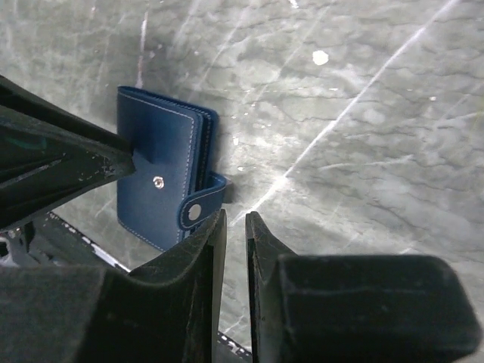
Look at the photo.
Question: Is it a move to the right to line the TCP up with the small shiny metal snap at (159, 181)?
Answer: no

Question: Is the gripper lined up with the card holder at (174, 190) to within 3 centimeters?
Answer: no

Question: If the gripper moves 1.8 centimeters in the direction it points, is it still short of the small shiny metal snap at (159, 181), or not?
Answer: yes

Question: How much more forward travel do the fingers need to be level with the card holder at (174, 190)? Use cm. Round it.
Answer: 3 centimeters

